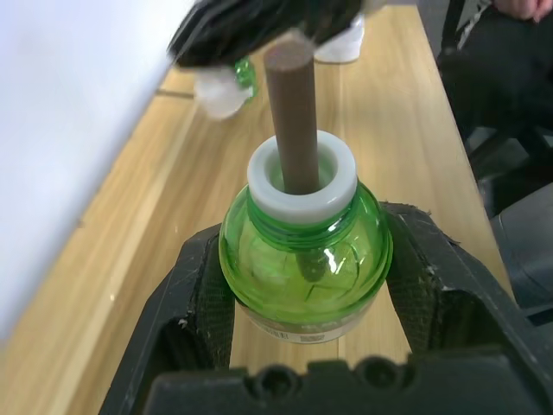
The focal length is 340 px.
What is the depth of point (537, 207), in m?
0.310
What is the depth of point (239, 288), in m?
0.080
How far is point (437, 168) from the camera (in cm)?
29.9
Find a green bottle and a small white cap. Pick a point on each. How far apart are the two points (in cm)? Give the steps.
Green bottle: at (306, 259), depth ≈ 7.5 cm
Small white cap: at (306, 209), depth ≈ 6.7 cm
Gap across the image ≈ 1.1 cm
Depth gap = 7.5 − 6.7 = 0.8 cm
Distance = √(gap across the image² + depth gap²) = √(1.1² + 0.8²) = 1.4 cm
